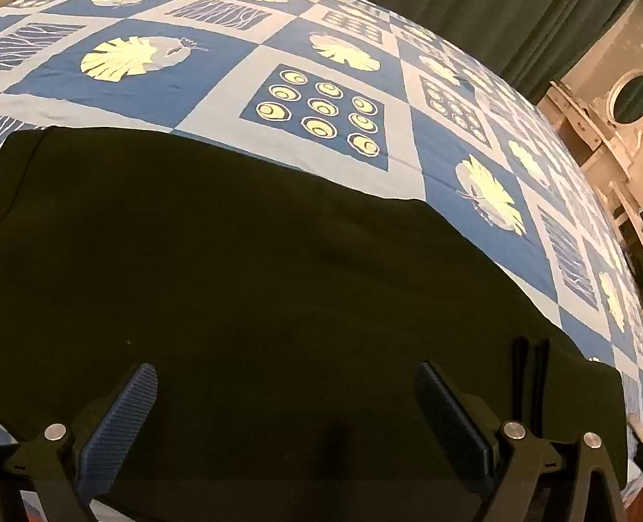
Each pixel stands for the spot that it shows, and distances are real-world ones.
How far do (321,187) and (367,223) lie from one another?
39 millimetres

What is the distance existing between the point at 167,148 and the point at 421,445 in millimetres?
219

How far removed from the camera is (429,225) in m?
0.238

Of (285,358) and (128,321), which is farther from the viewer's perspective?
(285,358)

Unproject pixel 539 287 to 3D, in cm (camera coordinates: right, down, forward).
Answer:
(25.6, 2.8, 31.2)

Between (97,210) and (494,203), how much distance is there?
0.405 metres

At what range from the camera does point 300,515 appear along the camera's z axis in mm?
108

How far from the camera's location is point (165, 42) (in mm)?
299

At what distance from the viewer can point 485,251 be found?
29.1 centimetres

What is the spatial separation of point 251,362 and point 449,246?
0.174m

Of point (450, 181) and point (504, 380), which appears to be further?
point (450, 181)

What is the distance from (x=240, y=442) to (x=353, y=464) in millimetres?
54

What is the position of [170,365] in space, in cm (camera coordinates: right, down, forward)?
(-6.4, 4.5, 12.3)

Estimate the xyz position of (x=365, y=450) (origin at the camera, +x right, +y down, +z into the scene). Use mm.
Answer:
(23, 91, 135)

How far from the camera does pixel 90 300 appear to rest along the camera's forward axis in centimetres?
11.8

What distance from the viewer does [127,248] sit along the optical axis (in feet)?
0.443

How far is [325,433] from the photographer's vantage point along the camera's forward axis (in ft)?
0.437

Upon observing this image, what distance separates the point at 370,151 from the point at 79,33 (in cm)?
42.6

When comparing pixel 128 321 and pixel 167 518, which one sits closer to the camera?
pixel 167 518

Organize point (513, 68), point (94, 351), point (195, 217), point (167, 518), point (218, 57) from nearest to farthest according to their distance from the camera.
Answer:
point (167, 518) → point (94, 351) → point (195, 217) → point (218, 57) → point (513, 68)

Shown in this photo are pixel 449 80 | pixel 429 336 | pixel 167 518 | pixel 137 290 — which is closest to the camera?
pixel 167 518

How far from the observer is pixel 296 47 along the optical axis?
0.399 m

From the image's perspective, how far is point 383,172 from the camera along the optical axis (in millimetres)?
286
